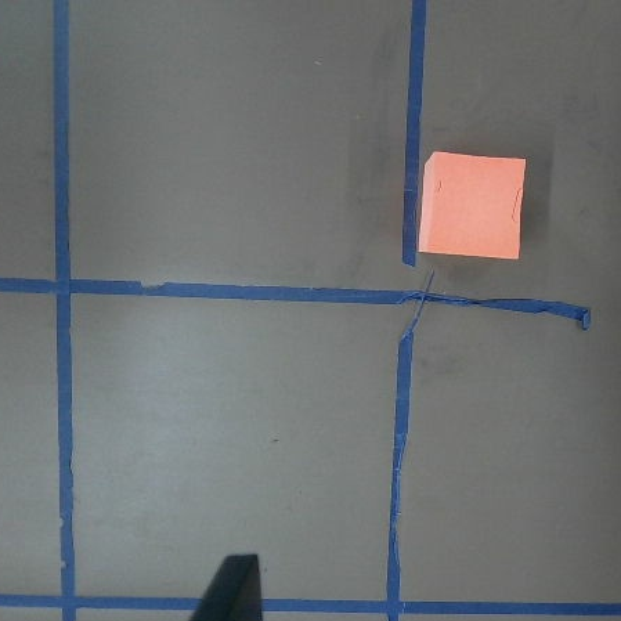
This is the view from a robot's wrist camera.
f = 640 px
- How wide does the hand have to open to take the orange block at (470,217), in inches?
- Approx. 2.4in.
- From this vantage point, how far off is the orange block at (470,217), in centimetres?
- Approx. 40.4cm.
